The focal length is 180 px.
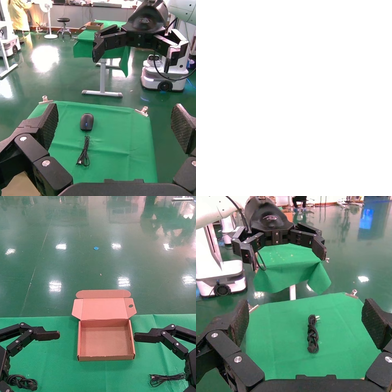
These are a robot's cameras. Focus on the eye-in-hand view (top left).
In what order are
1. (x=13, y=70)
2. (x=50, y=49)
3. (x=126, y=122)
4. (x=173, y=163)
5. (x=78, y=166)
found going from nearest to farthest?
(x=78, y=166) → (x=126, y=122) → (x=173, y=163) → (x=13, y=70) → (x=50, y=49)

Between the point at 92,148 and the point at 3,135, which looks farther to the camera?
the point at 3,135

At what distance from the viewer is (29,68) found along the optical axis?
2.984 meters

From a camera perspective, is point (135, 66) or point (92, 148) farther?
point (135, 66)

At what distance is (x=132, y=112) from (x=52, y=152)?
1.458ft

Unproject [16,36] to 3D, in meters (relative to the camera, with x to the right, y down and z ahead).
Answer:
(-1.596, -1.206, 3.538)

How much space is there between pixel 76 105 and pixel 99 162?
376mm

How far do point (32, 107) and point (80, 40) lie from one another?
94.6 cm

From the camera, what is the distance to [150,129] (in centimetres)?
81.1

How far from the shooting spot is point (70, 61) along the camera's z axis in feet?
10.772

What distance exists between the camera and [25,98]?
223.3 cm

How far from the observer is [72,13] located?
4.710 meters

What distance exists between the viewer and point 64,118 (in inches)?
33.64

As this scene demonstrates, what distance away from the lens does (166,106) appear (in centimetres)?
215.3

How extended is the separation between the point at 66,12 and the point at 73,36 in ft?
2.166

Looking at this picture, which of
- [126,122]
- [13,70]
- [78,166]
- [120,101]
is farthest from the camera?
[13,70]

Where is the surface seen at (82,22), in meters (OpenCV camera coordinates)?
(-0.420, -2.031, 4.818)

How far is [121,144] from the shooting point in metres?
0.729

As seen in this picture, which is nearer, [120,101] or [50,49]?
[120,101]

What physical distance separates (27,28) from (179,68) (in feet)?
12.982

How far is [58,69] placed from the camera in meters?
2.976

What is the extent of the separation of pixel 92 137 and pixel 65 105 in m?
0.272

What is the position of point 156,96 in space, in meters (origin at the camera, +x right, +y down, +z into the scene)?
(0.772, -0.018, 2.327)
